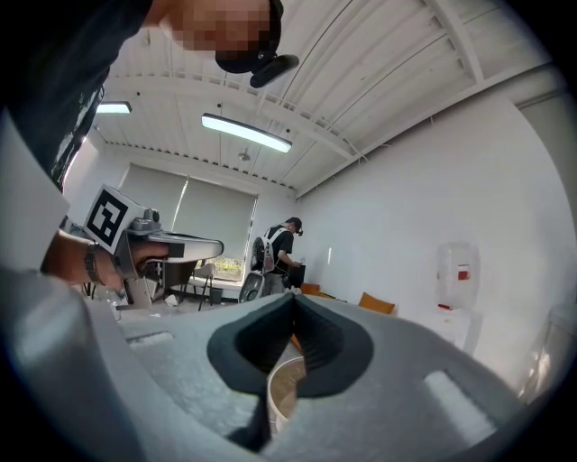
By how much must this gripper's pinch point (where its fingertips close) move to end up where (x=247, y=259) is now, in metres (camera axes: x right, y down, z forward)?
(-1.058, 0.671, 3.005)

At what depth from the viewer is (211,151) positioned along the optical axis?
2360 mm

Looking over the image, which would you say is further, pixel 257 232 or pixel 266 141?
pixel 257 232

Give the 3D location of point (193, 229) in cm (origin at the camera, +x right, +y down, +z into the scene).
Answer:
(-228.6, 0.9, 273.9)

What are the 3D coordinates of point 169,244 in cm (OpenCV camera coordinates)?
(-15.2, 1.8, 13.4)

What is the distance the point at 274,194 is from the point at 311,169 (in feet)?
4.166

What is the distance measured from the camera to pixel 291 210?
3679mm

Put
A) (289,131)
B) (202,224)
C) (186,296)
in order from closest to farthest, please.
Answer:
(289,131) → (186,296) → (202,224)

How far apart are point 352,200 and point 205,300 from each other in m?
3.499

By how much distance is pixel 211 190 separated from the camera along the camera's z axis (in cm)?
299.0

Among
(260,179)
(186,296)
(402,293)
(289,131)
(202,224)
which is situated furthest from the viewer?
(260,179)

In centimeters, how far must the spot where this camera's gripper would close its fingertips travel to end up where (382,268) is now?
169.9

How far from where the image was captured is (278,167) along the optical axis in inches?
109.38

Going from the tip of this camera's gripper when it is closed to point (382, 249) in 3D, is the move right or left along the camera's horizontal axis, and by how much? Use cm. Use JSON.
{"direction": "right", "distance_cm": 108.7}

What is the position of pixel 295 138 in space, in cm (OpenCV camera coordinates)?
(5.3, -146.6, 195.0)

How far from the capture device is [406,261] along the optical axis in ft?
3.746

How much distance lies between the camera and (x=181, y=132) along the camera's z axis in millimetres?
1783

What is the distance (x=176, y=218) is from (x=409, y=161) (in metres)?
4.363

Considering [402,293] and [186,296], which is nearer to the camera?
[402,293]

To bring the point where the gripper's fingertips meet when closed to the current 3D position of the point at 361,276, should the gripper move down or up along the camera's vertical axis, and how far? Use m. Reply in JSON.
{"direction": "down", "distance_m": 0.567}

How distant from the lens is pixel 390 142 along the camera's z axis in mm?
1475

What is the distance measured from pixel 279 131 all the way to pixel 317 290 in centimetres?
267.9

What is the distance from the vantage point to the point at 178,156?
2.445m

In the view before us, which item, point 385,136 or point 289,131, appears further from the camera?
point 289,131

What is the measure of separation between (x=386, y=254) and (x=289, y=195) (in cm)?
280.9

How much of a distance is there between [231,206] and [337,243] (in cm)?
260.5

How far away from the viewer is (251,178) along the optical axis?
3177 millimetres
